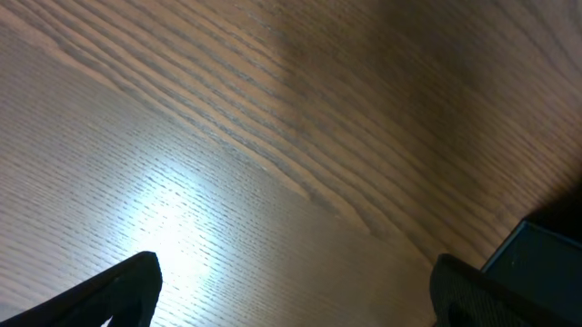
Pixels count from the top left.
Distance from camera to the surface at (105, 164): does it exceed 500 millimetres? Format: JSON

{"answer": false}

How far away does the surface at (151, 131) sit from the point where this was shot (millimeters)? Format: JSON

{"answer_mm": 211}

From the camera, how far is the surface at (15, 291) (millimeters)? Format: JSON

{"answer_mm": 226}

